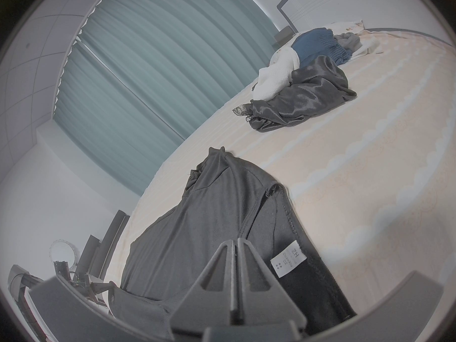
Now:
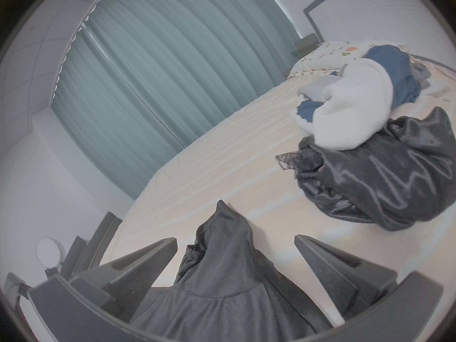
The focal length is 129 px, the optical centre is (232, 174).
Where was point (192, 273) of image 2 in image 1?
[193, 186]
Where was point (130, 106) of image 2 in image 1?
[132, 109]
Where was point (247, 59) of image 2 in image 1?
[232, 56]
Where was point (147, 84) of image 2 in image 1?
[146, 87]
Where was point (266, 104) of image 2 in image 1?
[247, 92]
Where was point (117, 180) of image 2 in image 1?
[125, 179]
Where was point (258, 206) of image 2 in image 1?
[231, 143]
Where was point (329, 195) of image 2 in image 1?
[258, 120]
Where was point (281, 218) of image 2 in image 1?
[241, 142]
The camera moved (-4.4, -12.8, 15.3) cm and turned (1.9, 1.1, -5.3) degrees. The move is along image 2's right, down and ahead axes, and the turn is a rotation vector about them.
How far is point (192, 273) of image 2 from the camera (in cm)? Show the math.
In image 1: (193, 186)
Lens distortion: too large to triangulate
Estimated depth ≈ 17.0 cm
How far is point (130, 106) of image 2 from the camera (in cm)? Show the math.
In image 1: (132, 109)
Lens distortion: too large to triangulate
Estimated depth ≈ 112.2 cm
